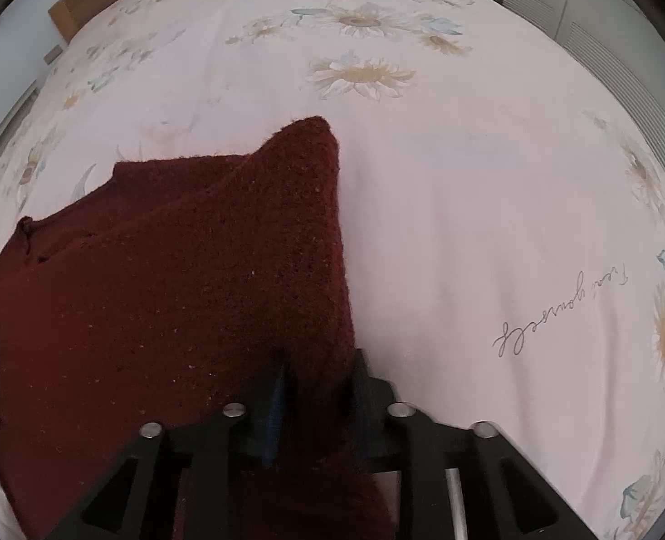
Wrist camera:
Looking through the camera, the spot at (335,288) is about 10.1 cm away.
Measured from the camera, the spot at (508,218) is 13.2 cm away.
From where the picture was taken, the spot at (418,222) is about 13.4 cm away.
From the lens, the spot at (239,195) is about 11.3 cm away.
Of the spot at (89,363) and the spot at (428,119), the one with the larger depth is the spot at (428,119).
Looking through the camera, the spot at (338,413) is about 9.4 cm away.
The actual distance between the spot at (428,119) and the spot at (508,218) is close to 8.2 cm.
